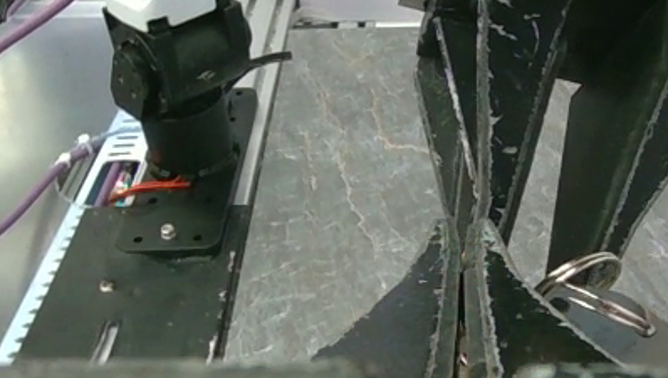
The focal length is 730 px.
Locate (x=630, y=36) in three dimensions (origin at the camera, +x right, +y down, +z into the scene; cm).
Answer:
(7.1, -3.7, 16.5)

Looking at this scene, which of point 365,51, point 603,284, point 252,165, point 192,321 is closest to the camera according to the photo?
point 603,284

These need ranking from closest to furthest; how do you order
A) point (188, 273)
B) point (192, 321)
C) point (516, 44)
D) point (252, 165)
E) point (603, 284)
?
1. point (516, 44)
2. point (603, 284)
3. point (192, 321)
4. point (188, 273)
5. point (252, 165)

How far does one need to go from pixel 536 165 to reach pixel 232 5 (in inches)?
10.32

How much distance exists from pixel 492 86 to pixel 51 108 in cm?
60.5

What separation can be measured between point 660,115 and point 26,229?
50.8 centimetres

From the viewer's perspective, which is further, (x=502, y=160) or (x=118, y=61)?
(x=118, y=61)

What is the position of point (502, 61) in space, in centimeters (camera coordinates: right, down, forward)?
(3.4, -2.6, 14.4)

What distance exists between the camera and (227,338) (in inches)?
18.74

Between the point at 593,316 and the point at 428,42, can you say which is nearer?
the point at 593,316

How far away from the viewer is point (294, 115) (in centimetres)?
65.1

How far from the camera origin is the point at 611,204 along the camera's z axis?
157 millimetres

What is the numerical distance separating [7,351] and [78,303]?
46 mm

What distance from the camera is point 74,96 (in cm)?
69.5

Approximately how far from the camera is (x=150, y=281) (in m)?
0.51

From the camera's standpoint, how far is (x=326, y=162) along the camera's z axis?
23.54 inches

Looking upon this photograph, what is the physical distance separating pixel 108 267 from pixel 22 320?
0.187 feet

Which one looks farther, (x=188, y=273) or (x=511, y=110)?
(x=188, y=273)

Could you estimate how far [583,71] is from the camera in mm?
187

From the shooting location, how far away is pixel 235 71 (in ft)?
1.73

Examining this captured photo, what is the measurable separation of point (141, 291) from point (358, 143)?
0.678 feet

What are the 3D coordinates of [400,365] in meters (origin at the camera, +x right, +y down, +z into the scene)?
(0.007, 0.019, 0.079)

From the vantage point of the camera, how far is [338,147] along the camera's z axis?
61.2 centimetres
